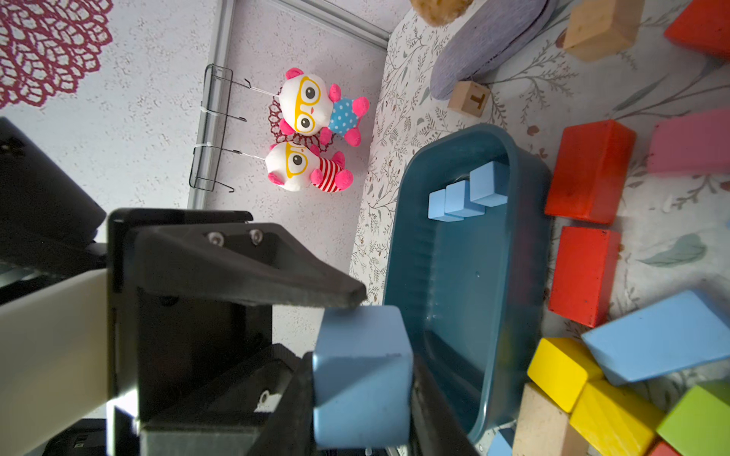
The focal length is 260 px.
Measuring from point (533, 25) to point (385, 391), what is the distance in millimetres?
307

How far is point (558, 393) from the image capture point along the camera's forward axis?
6.48 inches

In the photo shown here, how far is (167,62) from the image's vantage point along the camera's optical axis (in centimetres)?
53.7

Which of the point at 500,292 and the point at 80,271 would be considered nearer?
the point at 80,271

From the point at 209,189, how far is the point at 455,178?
21.00 inches

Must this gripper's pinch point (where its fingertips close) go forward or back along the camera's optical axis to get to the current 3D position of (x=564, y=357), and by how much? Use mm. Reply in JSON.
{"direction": "forward", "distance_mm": 69}

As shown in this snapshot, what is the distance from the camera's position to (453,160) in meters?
0.288

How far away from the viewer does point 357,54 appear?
2.189 ft

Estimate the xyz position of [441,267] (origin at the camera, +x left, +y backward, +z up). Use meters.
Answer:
(-0.100, -0.323, -0.052)

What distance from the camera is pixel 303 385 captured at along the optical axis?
7.4 centimetres

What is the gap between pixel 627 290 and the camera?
0.163 m

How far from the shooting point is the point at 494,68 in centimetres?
28.5

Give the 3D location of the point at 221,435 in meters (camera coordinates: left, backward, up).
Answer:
(0.049, -0.088, -0.068)

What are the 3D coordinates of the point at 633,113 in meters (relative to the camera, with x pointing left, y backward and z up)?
(-0.184, -0.172, 0.069)

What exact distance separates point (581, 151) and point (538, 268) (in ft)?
0.264

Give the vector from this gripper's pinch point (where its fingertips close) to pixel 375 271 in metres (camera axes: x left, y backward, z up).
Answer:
(-0.026, -0.412, -0.039)

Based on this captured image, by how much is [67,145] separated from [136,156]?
0.110 meters

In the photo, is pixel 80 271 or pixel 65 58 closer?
pixel 80 271

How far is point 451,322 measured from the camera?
0.295m

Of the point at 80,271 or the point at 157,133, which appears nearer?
the point at 80,271

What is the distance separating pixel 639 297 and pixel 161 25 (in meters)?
0.815

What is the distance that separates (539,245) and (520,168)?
0.058 m

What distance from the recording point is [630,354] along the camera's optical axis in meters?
0.148

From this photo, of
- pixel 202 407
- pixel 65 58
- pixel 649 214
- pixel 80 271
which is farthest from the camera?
pixel 65 58

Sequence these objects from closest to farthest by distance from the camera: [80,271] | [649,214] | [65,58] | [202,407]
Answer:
[202,407]
[80,271]
[649,214]
[65,58]

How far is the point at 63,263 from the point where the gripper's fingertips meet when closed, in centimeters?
14.7

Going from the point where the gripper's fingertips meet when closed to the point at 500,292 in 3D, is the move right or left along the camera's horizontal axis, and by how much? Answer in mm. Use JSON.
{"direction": "right", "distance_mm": 92}
